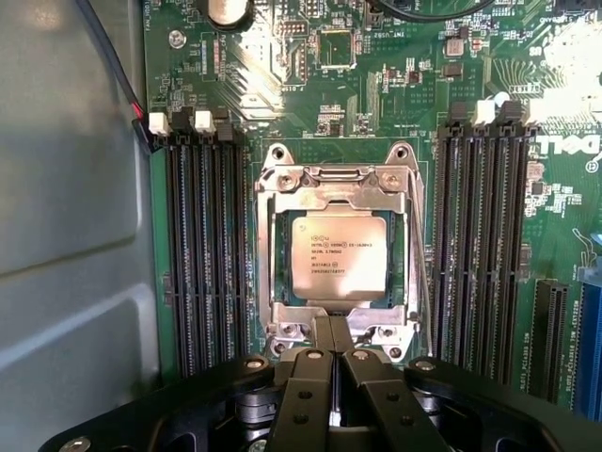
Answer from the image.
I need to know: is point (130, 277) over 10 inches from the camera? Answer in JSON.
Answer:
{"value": false}
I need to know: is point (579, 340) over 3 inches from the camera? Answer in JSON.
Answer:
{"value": true}
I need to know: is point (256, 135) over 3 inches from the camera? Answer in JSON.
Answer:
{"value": true}
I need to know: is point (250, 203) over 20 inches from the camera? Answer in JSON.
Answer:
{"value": false}
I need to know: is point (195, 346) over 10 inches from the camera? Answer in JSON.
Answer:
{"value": false}
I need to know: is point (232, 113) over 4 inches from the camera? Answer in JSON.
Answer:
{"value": true}
